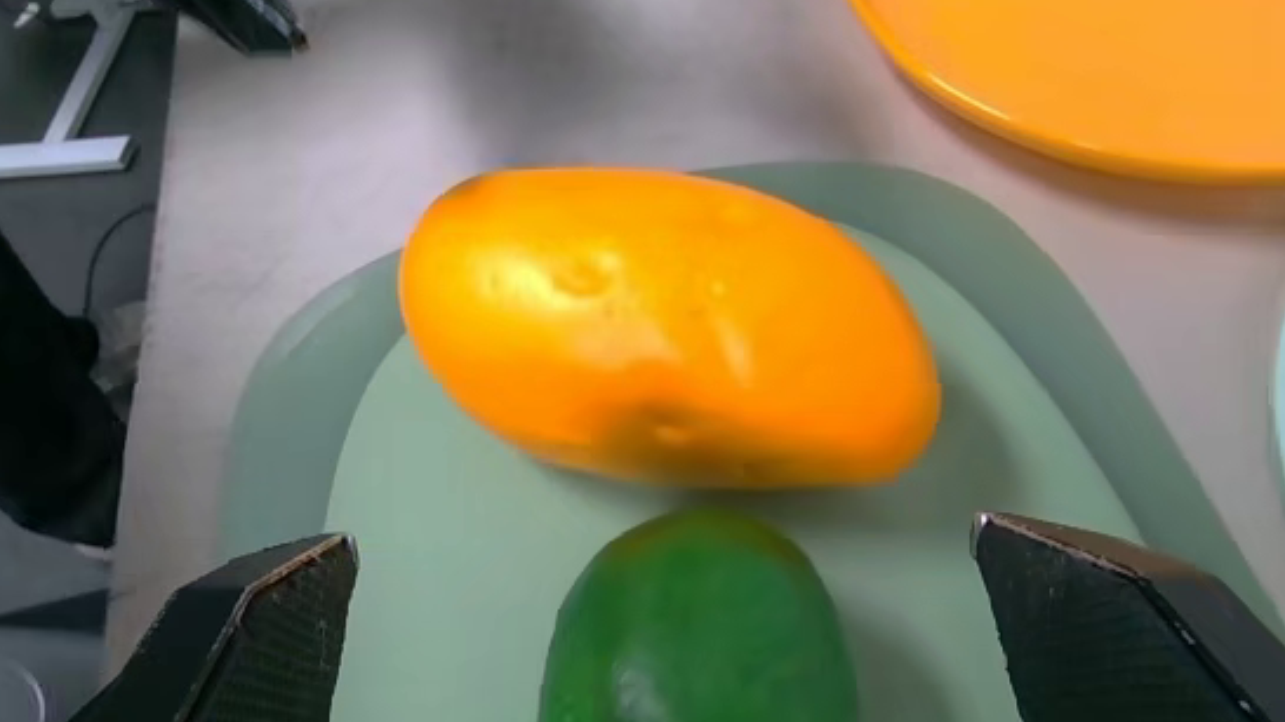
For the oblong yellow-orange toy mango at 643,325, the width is 5.9 centimetres.
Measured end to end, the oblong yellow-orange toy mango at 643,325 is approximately 10.3 centimetres.
